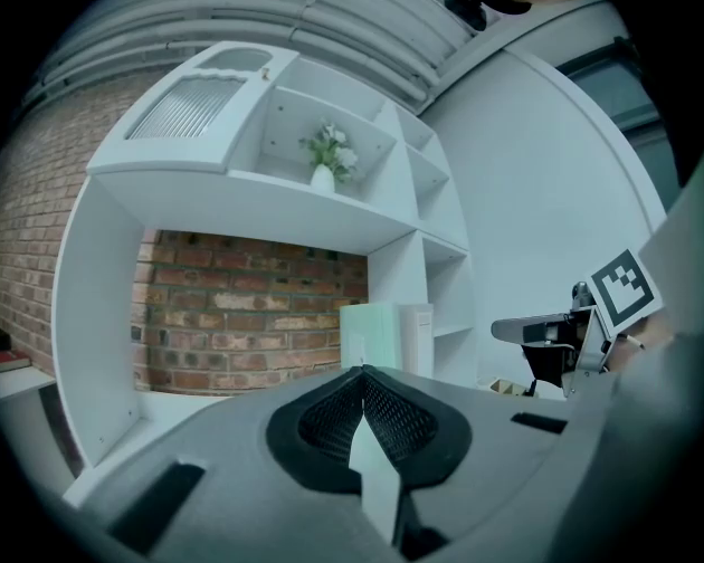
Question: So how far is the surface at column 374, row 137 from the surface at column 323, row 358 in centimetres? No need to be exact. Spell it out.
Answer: Seventy-two centimetres

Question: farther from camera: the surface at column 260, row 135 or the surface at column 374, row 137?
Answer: The surface at column 374, row 137

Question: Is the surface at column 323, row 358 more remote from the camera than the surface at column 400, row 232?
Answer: Yep

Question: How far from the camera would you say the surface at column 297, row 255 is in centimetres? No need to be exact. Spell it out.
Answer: Fifty-four centimetres

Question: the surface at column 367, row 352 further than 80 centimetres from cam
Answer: Nope

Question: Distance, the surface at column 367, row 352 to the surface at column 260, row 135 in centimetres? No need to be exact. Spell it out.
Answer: Sixty-three centimetres

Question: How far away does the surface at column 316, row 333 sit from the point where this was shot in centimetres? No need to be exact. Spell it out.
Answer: Fifty-three centimetres

